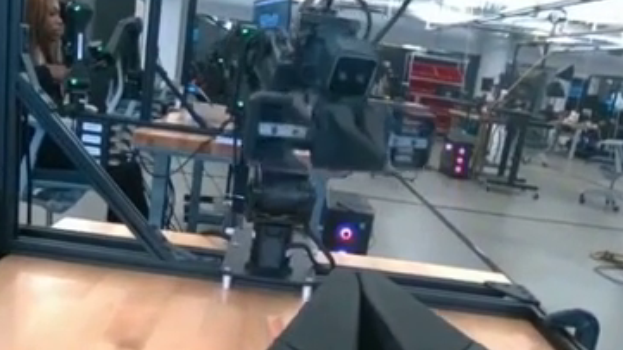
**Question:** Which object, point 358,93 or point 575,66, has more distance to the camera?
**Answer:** point 575,66

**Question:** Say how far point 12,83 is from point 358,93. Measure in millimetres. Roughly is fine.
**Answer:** around 458 millimeters

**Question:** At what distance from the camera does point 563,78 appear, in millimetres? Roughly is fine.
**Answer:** around 5066 millimeters

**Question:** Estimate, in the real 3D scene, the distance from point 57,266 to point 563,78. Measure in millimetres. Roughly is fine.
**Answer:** around 5157 millimeters

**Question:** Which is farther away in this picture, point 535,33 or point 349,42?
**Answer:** point 535,33

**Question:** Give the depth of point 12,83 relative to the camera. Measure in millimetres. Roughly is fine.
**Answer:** around 693 millimeters

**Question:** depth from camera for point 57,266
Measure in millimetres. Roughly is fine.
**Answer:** around 709 millimeters

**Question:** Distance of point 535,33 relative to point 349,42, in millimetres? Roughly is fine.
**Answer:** around 5008 millimeters

